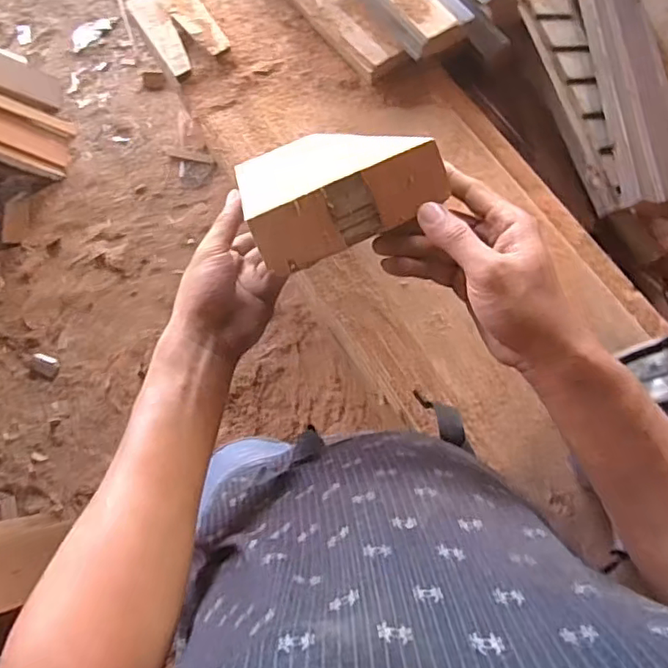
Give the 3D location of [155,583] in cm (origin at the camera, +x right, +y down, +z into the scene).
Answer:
(-11.4, 15.2, 40.7)

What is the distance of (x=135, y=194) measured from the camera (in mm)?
1612

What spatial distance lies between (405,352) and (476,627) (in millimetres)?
596

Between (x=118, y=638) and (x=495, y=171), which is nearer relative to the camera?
(x=118, y=638)

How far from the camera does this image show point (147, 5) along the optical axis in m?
1.005

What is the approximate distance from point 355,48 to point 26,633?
869mm

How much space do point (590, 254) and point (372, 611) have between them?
751mm

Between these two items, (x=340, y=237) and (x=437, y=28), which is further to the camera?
(x=437, y=28)

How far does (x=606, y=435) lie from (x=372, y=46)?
29.87 inches

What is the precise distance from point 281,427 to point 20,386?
0.689 m

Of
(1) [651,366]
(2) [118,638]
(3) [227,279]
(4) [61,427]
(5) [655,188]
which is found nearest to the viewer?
(2) [118,638]

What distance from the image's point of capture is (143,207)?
161.2 cm

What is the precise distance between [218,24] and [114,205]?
0.764 m

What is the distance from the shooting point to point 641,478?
1.273 feet

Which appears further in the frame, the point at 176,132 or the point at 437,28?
the point at 176,132

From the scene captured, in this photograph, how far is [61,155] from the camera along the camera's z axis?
5.322 feet

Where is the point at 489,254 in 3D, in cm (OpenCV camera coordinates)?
(9.9, -5.4, 36.8)

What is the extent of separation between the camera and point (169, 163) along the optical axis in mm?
1627

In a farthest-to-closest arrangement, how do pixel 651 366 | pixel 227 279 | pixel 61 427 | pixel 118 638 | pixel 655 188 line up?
pixel 61 427
pixel 655 188
pixel 651 366
pixel 227 279
pixel 118 638

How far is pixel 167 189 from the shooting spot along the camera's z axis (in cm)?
161.6

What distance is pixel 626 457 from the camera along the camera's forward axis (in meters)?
0.389

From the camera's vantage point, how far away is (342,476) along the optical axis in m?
0.418

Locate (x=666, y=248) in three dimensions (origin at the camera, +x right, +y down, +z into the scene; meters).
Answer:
(0.586, -0.159, 1.012)
